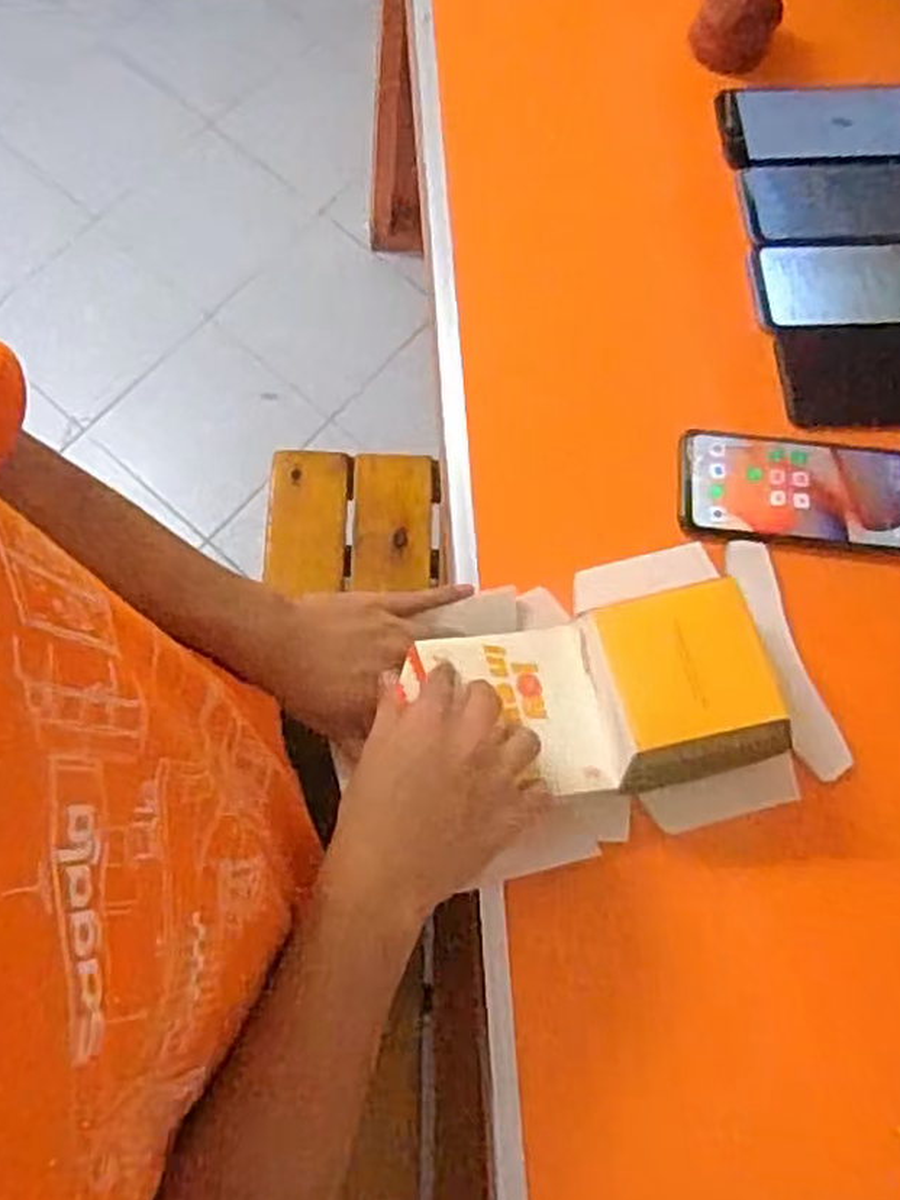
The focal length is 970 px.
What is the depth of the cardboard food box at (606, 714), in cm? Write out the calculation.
Endpoints: (415, 662), (771, 561)
Real size: about 22.5 cm
Size in the image = sqrt((771 - 415)^2 + (662 - 561)^2) = 370 px
Distance from the camera = focal length * real size / size in the image = 970 * 22.5 / 370 = 59.0 cm
